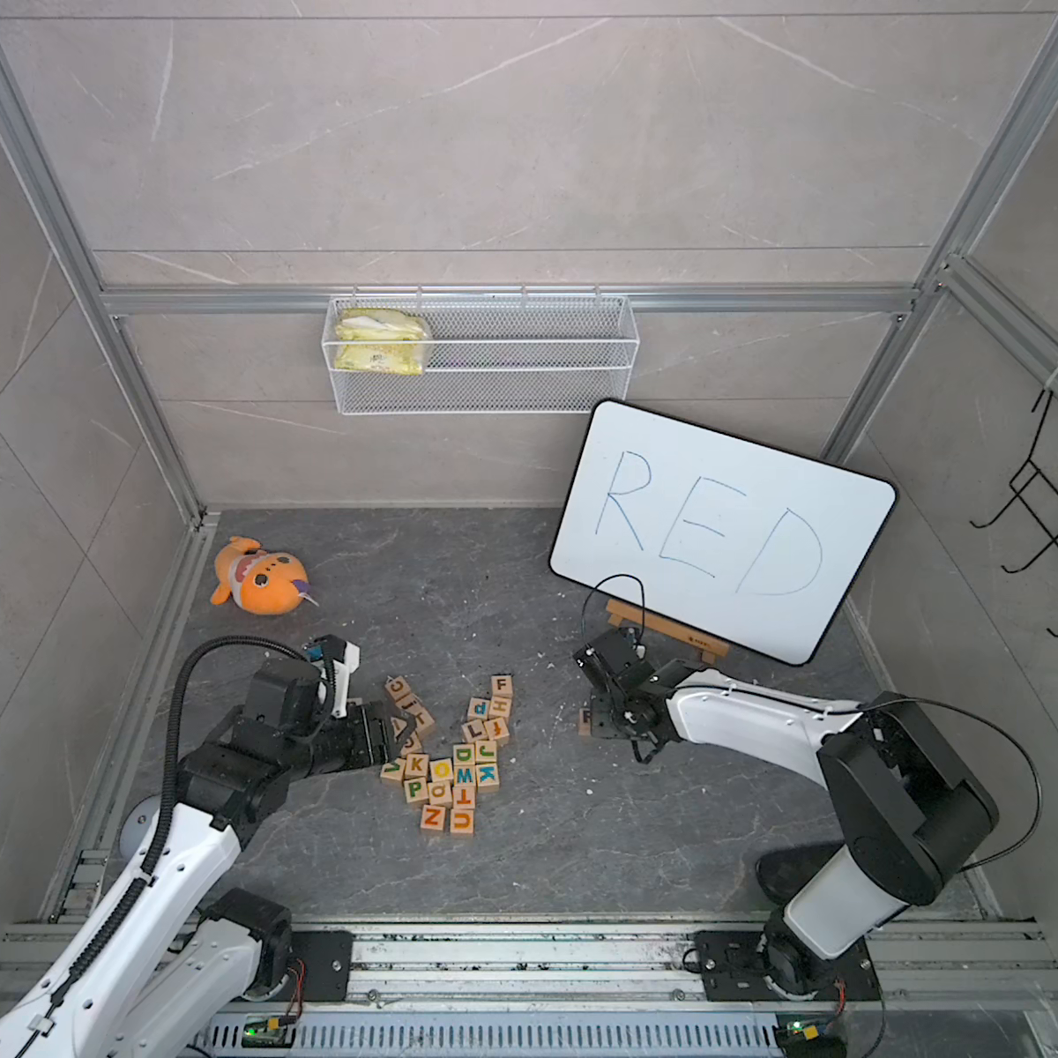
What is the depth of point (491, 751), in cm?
89.5
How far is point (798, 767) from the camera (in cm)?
53.6
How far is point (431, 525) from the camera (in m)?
1.213
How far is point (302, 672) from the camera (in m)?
0.600
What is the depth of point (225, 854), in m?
0.512
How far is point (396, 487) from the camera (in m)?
1.249
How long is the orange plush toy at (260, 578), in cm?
15.9
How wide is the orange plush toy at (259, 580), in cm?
10.7
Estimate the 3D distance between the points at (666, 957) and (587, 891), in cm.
11.2
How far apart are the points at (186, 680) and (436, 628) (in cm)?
50.5
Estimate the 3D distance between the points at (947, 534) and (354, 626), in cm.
92.0
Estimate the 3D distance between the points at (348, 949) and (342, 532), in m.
0.684
